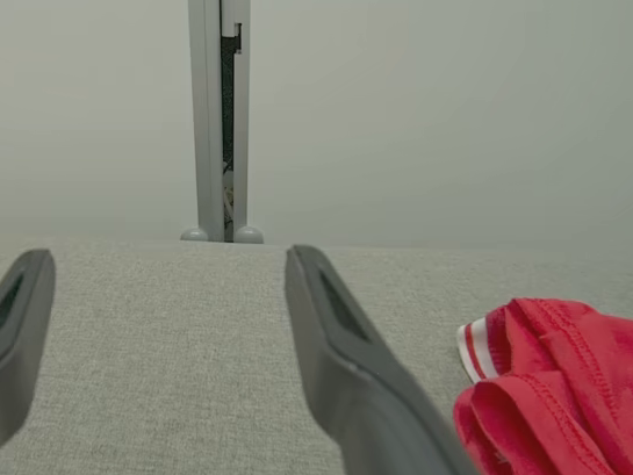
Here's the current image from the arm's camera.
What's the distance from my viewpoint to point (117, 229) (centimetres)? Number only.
73.9
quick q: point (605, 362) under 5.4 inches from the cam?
No
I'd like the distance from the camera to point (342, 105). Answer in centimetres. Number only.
70.3
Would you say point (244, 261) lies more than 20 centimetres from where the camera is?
Yes
